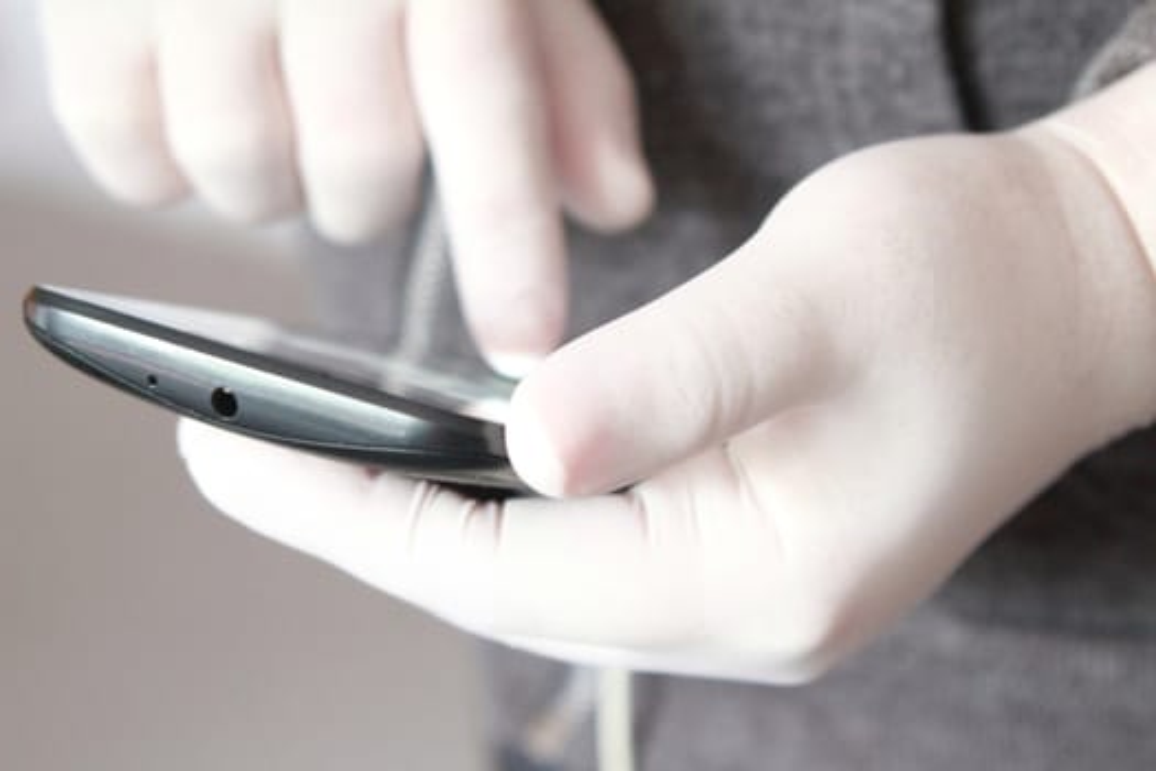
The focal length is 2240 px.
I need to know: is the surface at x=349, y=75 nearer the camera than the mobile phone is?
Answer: no
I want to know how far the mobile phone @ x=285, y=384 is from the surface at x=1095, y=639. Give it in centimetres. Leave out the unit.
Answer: 18.1
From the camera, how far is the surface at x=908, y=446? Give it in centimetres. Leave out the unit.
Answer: 32.4
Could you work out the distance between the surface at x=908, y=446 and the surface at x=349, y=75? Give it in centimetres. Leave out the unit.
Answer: 11.7
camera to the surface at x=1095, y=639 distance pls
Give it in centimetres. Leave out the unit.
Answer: 41.1
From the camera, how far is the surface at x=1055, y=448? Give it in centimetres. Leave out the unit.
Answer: 34.4
